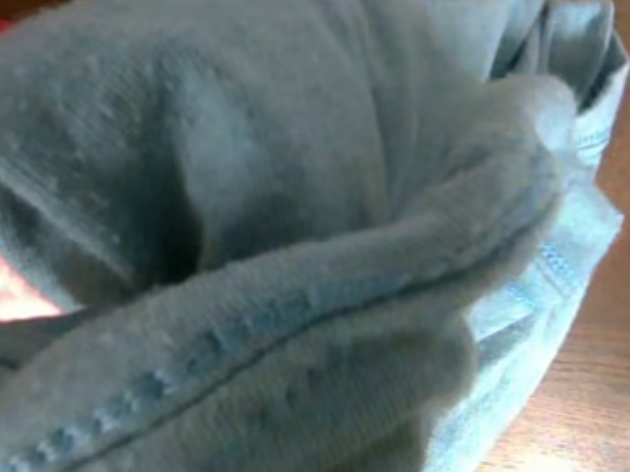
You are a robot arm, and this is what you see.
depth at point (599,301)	31.9 cm
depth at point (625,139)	29.3 cm
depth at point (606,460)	34.7 cm
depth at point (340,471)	7.0 cm
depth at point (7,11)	28.9 cm
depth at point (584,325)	32.3 cm
